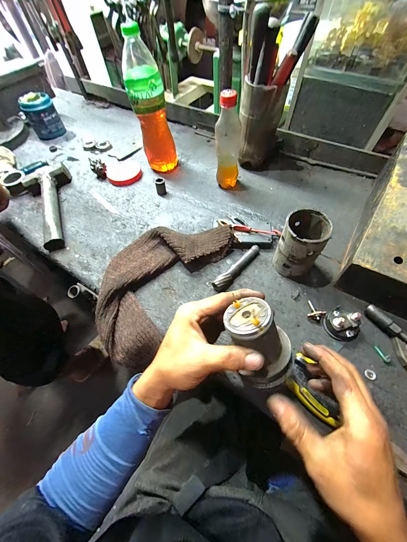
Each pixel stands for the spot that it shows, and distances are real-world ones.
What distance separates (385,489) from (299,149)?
0.66 metres

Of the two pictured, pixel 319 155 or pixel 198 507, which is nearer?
pixel 198 507

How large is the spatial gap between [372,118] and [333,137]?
0.09 m

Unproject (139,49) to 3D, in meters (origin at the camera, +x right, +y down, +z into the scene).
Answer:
(-0.123, -0.426, 0.433)

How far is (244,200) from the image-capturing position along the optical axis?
53.7 centimetres

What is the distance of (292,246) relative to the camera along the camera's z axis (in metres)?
0.34

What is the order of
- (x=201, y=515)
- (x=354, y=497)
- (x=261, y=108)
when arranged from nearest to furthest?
1. (x=354, y=497)
2. (x=201, y=515)
3. (x=261, y=108)

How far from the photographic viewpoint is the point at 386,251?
32.8 centimetres

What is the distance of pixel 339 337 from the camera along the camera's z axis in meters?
0.34

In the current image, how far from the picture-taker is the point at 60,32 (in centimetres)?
70.6

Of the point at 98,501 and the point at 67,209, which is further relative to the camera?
the point at 67,209

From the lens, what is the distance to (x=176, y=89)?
3.371 feet

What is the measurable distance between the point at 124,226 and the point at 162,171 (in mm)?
215

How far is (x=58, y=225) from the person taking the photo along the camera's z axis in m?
0.51

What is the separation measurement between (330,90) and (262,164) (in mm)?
216

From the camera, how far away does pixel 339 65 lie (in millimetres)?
489

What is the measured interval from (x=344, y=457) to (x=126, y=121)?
1.01 meters

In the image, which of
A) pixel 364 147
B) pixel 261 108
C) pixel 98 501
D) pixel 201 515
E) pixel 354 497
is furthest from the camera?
pixel 364 147

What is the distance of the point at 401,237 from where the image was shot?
0.33m

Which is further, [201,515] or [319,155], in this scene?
[319,155]

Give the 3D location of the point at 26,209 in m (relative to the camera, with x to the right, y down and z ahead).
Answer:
(-0.466, -0.162, 0.592)

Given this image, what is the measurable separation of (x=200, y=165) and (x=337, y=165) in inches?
14.09

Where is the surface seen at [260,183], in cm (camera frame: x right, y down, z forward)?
(14.3, -22.0, 56.6)
